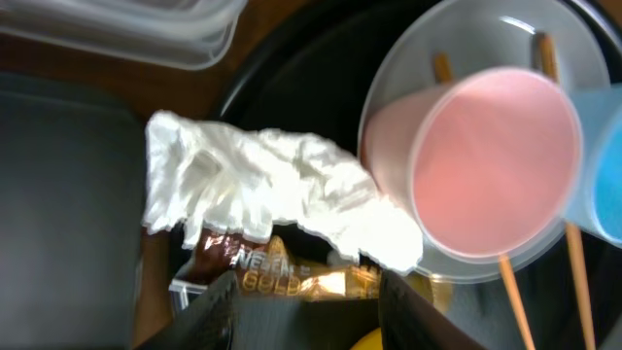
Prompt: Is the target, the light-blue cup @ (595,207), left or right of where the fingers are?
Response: right

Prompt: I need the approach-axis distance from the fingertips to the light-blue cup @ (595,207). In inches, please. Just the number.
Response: 1.9

